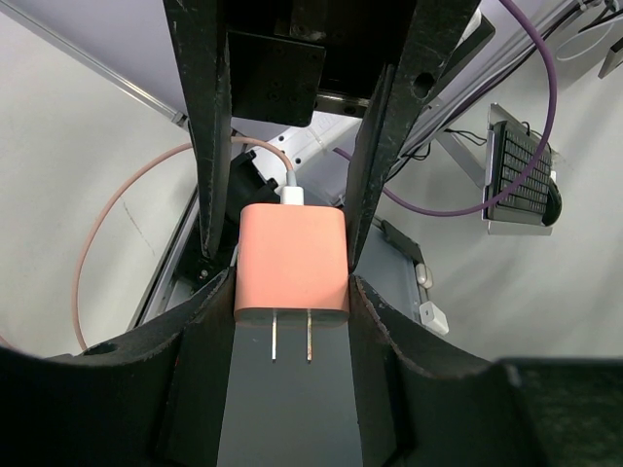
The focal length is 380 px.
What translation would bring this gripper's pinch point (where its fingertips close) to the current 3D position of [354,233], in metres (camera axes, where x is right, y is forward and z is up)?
(0.024, 0.004, 0.019)

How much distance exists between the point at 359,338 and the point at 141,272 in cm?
42.7

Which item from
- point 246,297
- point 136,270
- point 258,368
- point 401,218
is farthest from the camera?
point 401,218

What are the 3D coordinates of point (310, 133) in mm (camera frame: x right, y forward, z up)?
(0, 466, 125)

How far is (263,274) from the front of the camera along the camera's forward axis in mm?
133

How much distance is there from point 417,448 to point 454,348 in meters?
0.024

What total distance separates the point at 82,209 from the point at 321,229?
0.433 metres

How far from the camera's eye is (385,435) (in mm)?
73

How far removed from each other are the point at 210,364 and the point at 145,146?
22.52 inches

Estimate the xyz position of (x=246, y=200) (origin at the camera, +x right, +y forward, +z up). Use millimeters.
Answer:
(-78, 467, 43)

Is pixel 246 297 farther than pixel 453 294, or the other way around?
pixel 453 294

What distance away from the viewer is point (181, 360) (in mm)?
80

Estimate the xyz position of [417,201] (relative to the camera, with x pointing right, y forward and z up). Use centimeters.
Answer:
(26.1, 93.1, 8.4)

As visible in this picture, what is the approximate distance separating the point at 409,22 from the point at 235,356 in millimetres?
450

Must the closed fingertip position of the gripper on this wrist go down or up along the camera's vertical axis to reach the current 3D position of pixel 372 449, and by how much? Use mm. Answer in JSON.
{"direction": "down", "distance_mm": 32}

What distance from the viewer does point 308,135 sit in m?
0.466

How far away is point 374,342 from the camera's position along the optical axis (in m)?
0.087

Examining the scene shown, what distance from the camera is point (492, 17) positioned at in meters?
0.617

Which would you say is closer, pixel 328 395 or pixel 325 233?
pixel 325 233

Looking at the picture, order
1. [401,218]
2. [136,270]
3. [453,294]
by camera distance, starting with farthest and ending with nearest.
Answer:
[453,294]
[401,218]
[136,270]

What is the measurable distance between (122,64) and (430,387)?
800mm

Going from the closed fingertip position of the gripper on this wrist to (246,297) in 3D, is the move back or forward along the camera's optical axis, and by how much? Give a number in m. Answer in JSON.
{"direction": "back", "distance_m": 0.019}

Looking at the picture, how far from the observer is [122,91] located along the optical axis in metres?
0.629

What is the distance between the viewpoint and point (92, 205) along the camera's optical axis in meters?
0.481

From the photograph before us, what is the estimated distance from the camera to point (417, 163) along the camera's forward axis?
0.857 meters

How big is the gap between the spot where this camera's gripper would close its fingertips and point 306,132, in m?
0.348
